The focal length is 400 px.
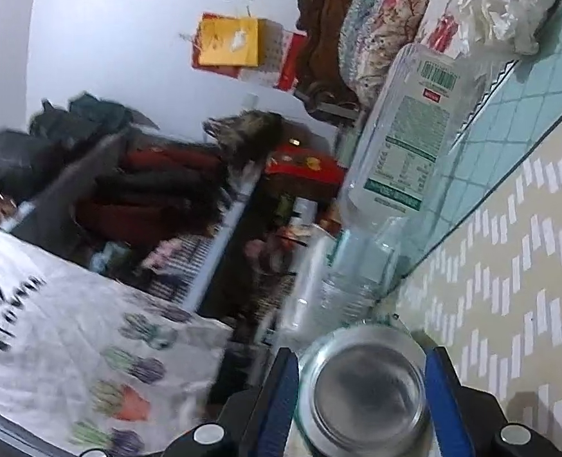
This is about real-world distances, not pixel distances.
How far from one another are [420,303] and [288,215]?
76.68 inches

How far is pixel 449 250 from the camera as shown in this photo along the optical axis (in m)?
0.206

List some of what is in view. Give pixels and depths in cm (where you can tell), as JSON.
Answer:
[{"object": "crumpled paper ball", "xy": [509, 9], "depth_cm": 15.9}, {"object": "clear plastic bottle", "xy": [400, 135]}]

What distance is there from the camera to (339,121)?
7.416 feet

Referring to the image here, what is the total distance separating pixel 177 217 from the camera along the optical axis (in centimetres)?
183.7

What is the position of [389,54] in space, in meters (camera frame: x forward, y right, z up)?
(1.190, 0.331, 0.582)

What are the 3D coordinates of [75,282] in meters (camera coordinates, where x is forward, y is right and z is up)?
(1.258, -0.732, -0.165)

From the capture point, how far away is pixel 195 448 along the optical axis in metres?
0.072

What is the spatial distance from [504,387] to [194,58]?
8.194 ft

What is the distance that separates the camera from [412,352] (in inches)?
6.97

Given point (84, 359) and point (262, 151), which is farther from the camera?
point (262, 151)

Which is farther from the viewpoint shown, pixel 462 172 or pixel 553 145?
pixel 462 172

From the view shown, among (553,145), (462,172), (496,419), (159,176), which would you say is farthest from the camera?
(159,176)

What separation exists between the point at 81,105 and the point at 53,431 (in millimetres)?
1969

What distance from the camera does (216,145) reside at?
2260 millimetres

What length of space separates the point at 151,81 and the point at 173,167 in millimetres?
836

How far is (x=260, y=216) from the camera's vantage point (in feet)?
6.984

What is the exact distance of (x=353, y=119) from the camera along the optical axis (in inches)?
84.31
